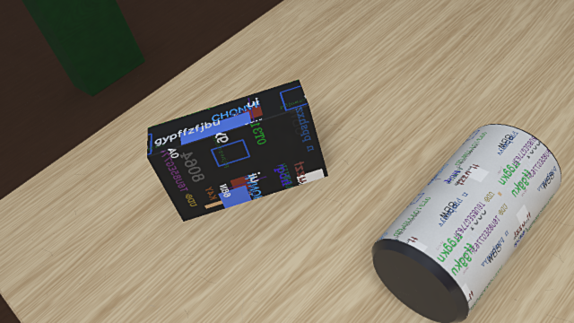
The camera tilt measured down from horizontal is 41 degrees.
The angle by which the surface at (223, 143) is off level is 90 degrees.
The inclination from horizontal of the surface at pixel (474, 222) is 31 degrees.
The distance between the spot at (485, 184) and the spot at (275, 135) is 16.0 cm.
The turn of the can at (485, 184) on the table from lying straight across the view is 47 degrees.
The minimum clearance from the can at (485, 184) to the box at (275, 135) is 9.8 cm.
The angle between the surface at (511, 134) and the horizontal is 4 degrees.
